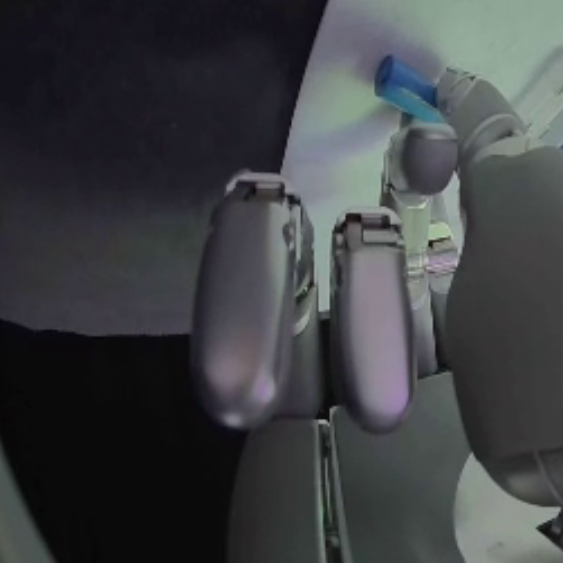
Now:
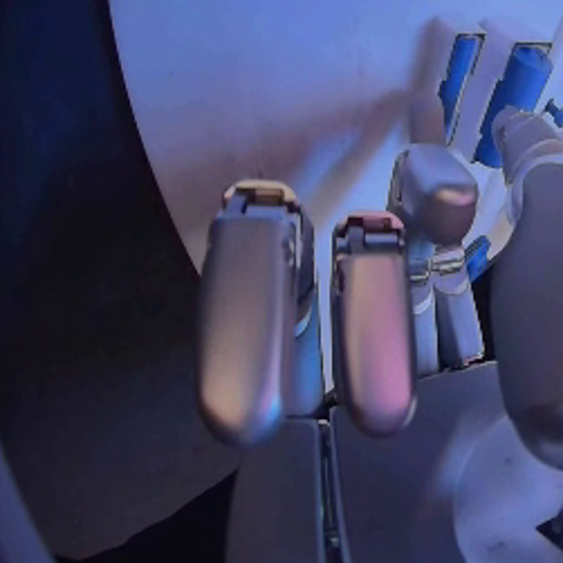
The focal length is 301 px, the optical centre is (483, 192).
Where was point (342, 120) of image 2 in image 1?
[475, 74]
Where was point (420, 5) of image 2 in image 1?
out of view
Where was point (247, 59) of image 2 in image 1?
out of view
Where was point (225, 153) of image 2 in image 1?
[389, 30]
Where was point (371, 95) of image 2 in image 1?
[502, 71]
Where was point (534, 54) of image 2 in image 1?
out of view
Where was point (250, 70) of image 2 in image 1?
out of view
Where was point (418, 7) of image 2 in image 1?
out of view
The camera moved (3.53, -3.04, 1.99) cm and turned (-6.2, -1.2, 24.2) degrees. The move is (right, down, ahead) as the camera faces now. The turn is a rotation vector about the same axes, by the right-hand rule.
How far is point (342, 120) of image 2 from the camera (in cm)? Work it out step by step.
In image 1: (475, 74)
Lens distortion: too large to triangulate
Depth by eye ≈ 11.3 cm
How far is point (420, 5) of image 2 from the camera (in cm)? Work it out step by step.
In image 1: out of view, so can't triangulate
Depth by eye ≈ 10.9 cm
